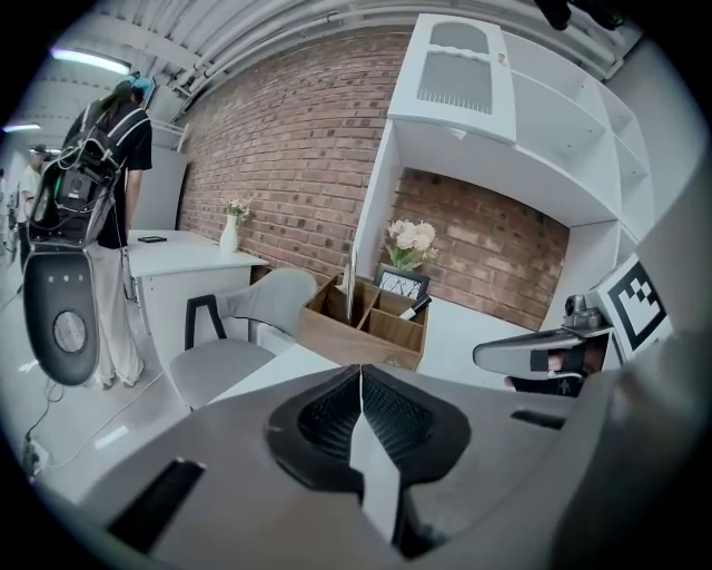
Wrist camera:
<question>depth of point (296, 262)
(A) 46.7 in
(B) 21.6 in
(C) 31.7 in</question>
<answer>(C) 31.7 in</answer>
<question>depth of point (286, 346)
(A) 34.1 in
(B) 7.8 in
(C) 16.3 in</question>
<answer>(A) 34.1 in</answer>
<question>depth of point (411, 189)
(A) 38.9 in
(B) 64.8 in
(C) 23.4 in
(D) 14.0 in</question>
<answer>(C) 23.4 in</answer>
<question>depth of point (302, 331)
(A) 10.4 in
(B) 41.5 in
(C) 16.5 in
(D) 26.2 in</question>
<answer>(A) 10.4 in</answer>
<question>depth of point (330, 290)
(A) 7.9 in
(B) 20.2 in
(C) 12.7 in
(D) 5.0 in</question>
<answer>(C) 12.7 in</answer>
